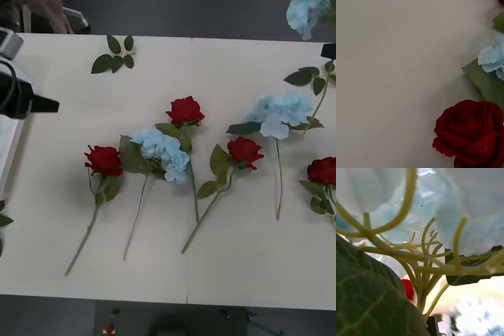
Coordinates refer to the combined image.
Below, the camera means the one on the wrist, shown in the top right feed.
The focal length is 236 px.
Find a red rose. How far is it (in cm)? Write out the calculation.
Location: (476, 137)
Opposite edges: (447, 109), (502, 163)
Size in the image = √((502 − 447)² + (163 − 109)²) = 77 px
Real size ≈ 8.2 cm
Distance = focal length × real size / size in the image = 236 × 8.2 / 77 = 25.1 cm
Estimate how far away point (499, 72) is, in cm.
31.2
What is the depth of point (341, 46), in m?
0.286
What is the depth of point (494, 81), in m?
0.313
